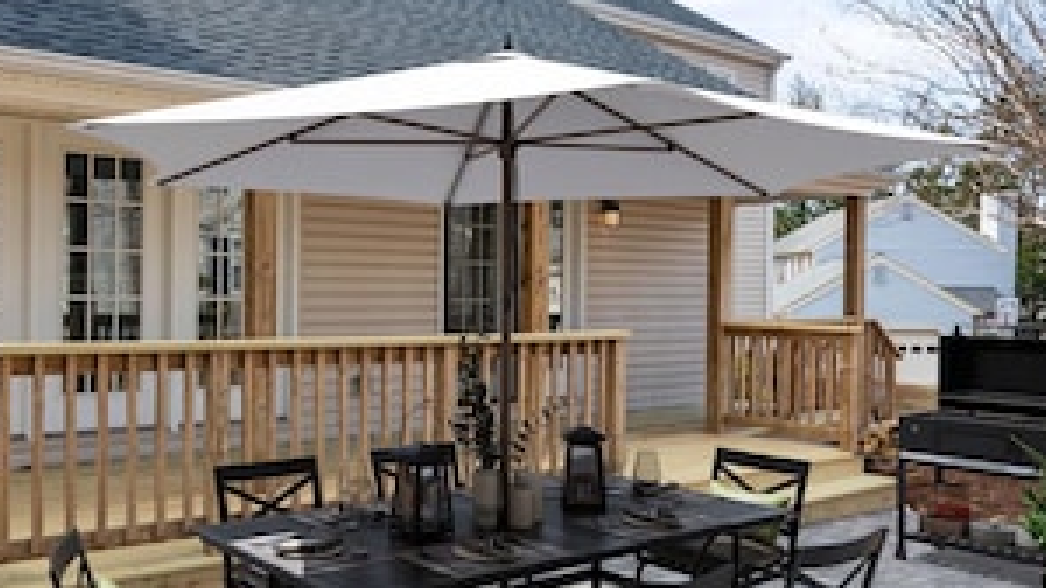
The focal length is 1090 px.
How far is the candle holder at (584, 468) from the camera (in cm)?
444.5
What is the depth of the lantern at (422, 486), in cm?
405.9
